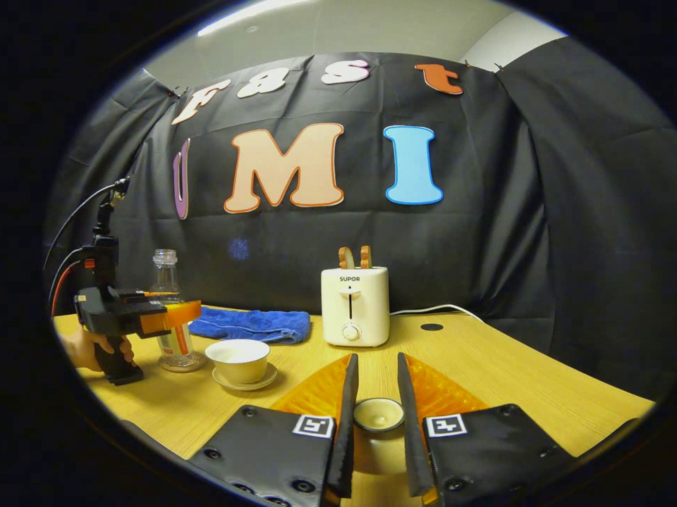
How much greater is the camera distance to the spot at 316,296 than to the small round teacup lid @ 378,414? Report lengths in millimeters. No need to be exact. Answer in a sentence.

The depth offset of the spot at 316,296 relative to the small round teacup lid @ 378,414 is 570 mm.

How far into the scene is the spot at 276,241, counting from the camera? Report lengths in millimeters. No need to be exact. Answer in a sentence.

The spot at 276,241 has a depth from the camera of 640 mm.

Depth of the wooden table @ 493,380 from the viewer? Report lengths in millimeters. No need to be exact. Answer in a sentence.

In camera coordinates, the wooden table @ 493,380 has a depth of 199 mm.

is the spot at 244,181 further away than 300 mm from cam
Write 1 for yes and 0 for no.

1

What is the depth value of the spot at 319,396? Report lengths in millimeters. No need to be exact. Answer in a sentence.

Looking through the camera, the spot at 319,396 is about 87 mm away.

